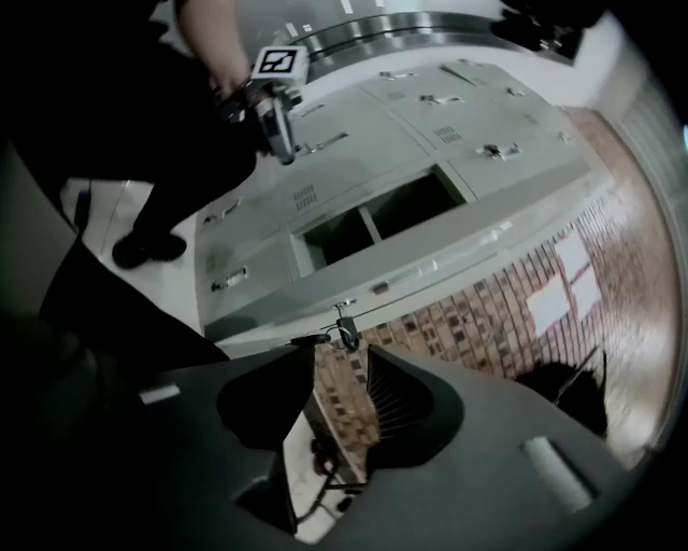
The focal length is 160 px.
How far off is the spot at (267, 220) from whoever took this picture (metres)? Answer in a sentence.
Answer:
The camera is separated from the spot at (267, 220) by 0.455m.
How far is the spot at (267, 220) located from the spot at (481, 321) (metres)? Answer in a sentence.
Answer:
Going straight from the spot at (267, 220) to the spot at (481, 321) covers 1.402m.
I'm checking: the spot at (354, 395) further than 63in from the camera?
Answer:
no
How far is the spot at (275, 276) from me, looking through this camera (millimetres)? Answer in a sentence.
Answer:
In camera coordinates, the spot at (275, 276) has a depth of 417mm.
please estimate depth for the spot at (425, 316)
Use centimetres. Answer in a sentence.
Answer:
The range from the camera to the spot at (425, 316) is 108.0cm.
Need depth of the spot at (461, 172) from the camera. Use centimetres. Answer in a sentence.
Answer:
The camera is separated from the spot at (461, 172) by 30.5cm.
